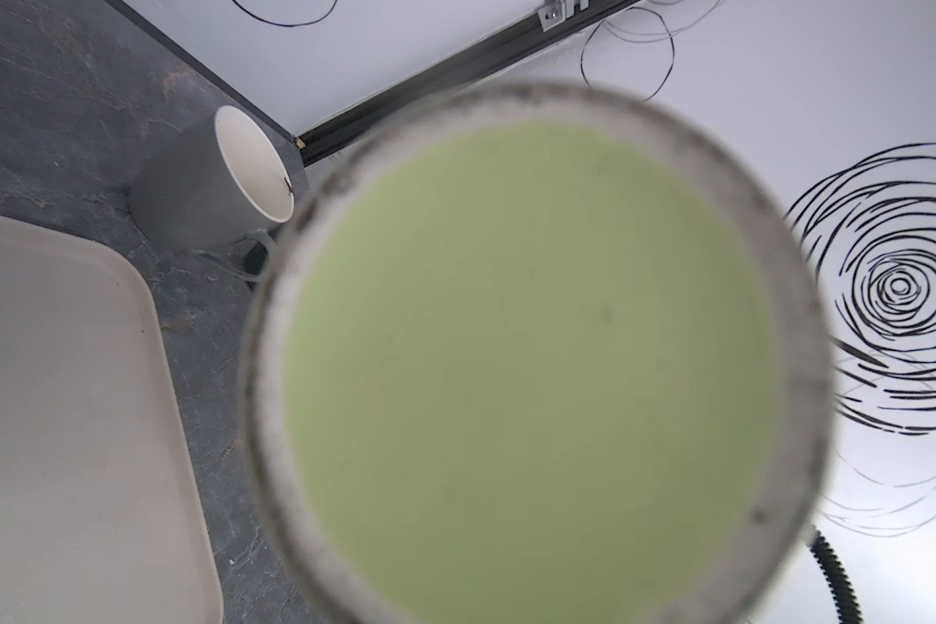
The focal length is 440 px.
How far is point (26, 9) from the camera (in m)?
0.309
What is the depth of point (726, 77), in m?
0.570
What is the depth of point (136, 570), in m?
0.273
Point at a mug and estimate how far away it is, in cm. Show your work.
Pixel: (211, 190)
Opposite edges: (145, 234), (275, 150)
Size in pixels = √((275 − 145)² + (234 − 150)²) = 155 px
Actual size ≈ 11.8 cm
Distance from the camera = focal length × actual size ÷ size in pixels = 440 × 11.8 ÷ 155 = 33.5 cm
